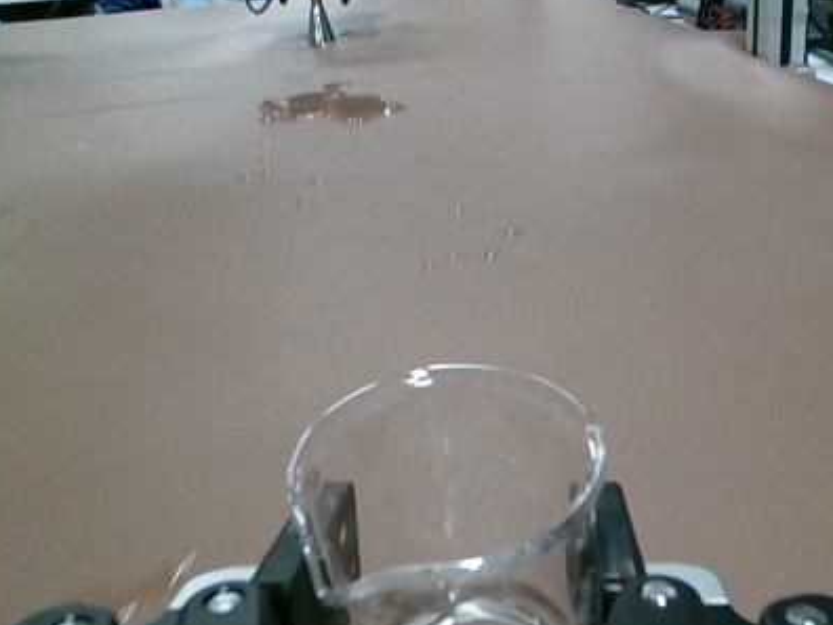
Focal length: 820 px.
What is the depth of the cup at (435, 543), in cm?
13.4
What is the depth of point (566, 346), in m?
0.321
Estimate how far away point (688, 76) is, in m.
0.742
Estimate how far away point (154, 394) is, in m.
0.309
